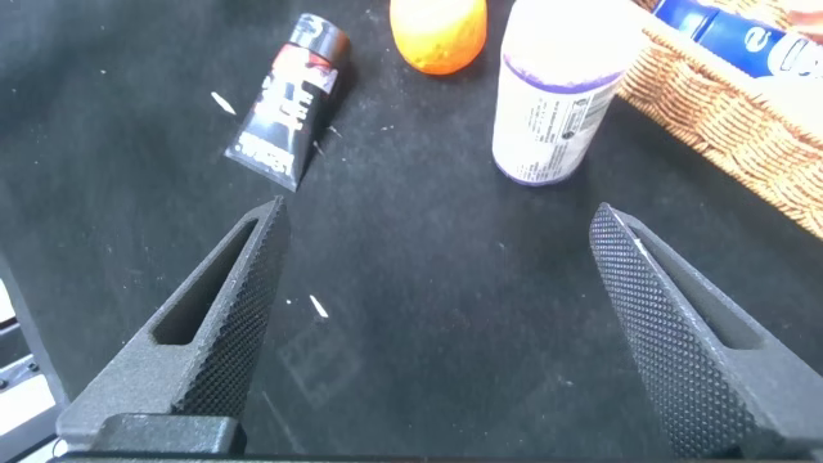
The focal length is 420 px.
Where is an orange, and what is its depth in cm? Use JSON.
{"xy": [439, 26], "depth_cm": 28.4}
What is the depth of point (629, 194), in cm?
28.5
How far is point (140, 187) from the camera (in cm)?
35.7
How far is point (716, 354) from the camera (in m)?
0.080
